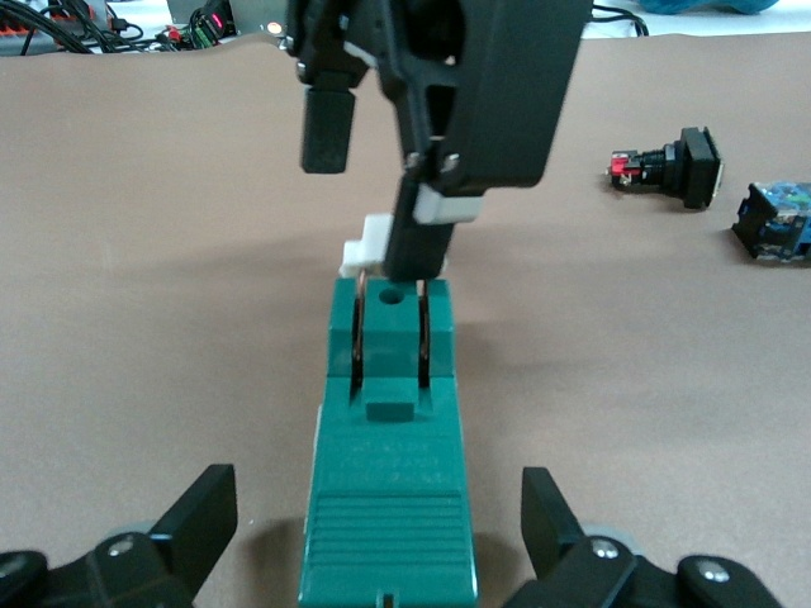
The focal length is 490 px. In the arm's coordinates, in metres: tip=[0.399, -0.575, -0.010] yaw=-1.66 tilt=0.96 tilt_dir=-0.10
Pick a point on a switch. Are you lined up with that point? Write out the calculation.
Switch: at (390, 470)
Where the gripper would land if lowered vertically: (378, 495)
Error right in the picture ≈ 0.005 m
Error up in the picture ≈ -0.011 m (measured in the arm's xy plane; from this camera angle, the point appears above the landing spot)
Picture right, in the arm's axes = (cos(yaw), sin(yaw)) = (cos(-1.66), sin(-1.66)) = (-0.089, -0.996)
Picture up, in the arm's axes = (-sin(yaw), cos(yaw)) = (0.996, -0.089)
Move = error right × picture right + error up × picture up = 0.005 × (-0.089, -0.996) + (-0.011) × (0.996, -0.089) = (-0.011, -0.004) m
Target = tip + move = (0.399, -0.575) + (-0.011, -0.004) = (0.388, -0.579) m
Distance to move = √((-0.011)² + (-0.004)²) = 0.012 m
Lined up (within 0.02 m)? 0.012 < 0.02, so yes
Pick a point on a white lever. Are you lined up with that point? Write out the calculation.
White lever: at (368, 247)
Where the gripper would land if lowered vertically: (378, 495)
Error right in the picture ≈ -0.003 m
Error up in the picture ≈ 0.069 m
Picture right, in the arm's axes = (cos(yaw), sin(yaw)) = (cos(-1.66), sin(-1.66)) = (-0.089, -0.996)
Picture up, in the arm's axes = (-sin(yaw), cos(yaw)) = (0.996, -0.089)
Move = error right × picture right + error up × picture up = -0.003 × (-0.089, -0.996) + 0.069 × (0.996, -0.089) = (0.069, -0.003) m
Target = tip + move = (0.399, -0.575) + (0.069, -0.003) = (0.468, -0.578) m
Distance to move = √(0.069² + (-0.003)²) = 0.069 m
Lined up (within 0.02 m)? 0.069 ≥ 0.02, so no
